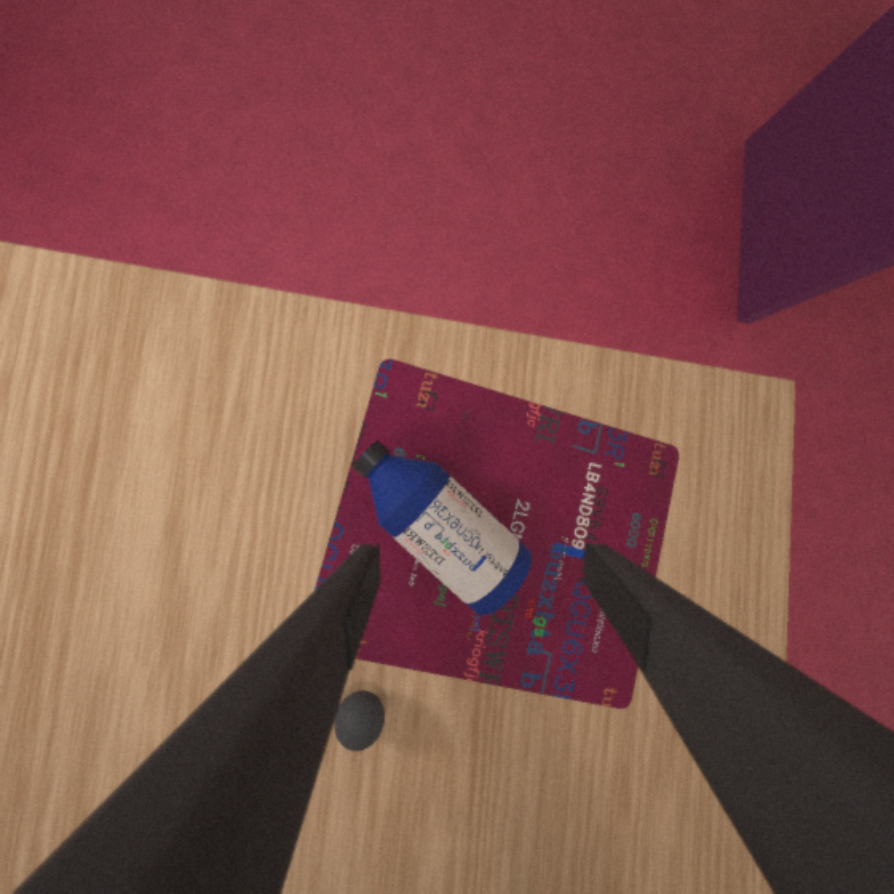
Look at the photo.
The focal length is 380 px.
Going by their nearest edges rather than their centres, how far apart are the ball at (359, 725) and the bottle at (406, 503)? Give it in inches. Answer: 4.1in.
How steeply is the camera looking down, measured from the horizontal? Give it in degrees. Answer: 80°.
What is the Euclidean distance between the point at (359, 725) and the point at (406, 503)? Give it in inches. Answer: 6.9in.
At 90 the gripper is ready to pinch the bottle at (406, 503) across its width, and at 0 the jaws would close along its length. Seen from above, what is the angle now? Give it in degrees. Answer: 43°.
